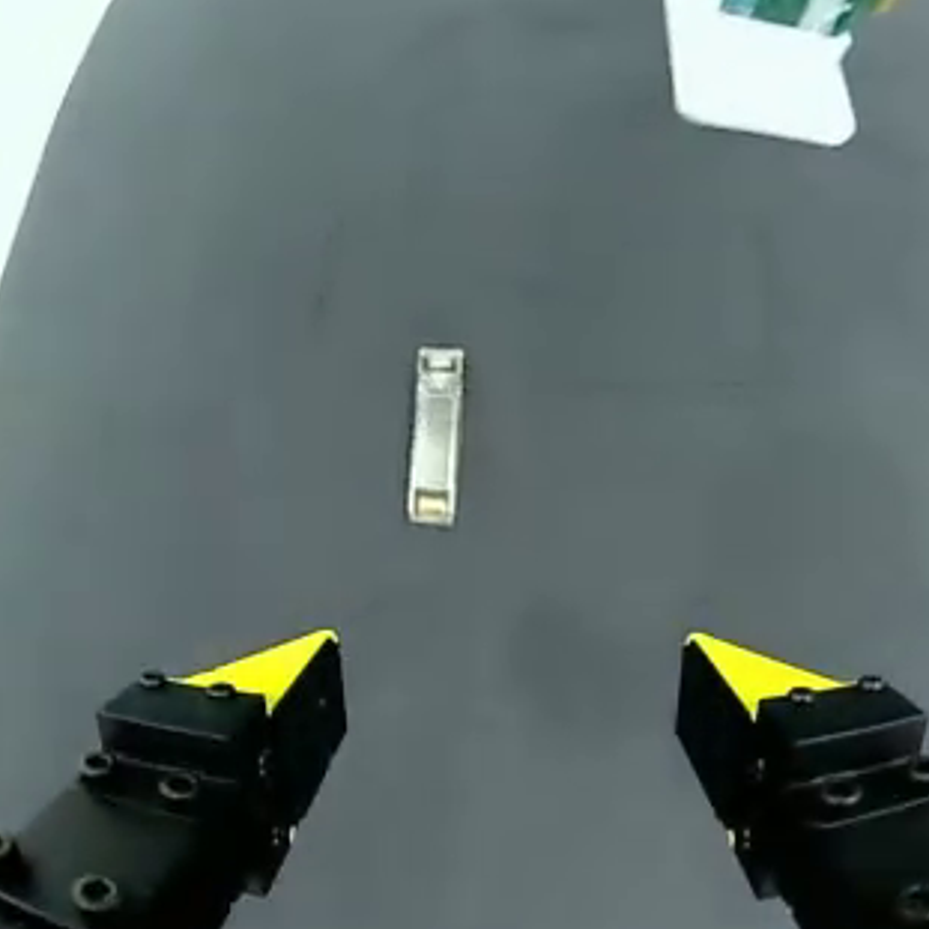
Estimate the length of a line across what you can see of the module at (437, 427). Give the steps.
Actual size ~ 5.8 cm
Opposite edges: (430, 523), (443, 348)
Apparent size = sqrt((443 - 430)**2 + (523 - 348)**2) = 175 px
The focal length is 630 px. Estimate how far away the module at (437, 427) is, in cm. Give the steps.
Distance = focal length * actual size / apparent size = 630 * 5.8 / 175 = 20.9 cm
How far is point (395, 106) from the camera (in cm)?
23.9
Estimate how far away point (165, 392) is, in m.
0.214
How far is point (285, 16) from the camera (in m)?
0.255
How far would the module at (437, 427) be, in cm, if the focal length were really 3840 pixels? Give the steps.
Distance = focal length * actual size / apparent size = 3840 * 5.8 / 175 = 127.3 cm
